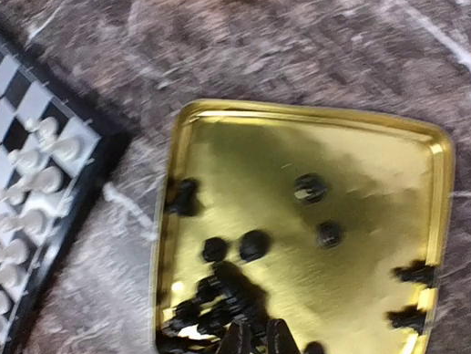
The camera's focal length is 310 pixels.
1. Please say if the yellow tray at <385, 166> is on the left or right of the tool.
Right.
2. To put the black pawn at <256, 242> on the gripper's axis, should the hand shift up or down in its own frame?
Down.
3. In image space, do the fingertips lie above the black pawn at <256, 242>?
No.
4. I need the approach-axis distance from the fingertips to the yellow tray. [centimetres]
Roughly 10.5 cm.
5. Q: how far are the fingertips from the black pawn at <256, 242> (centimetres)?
Roughly 9.4 cm.
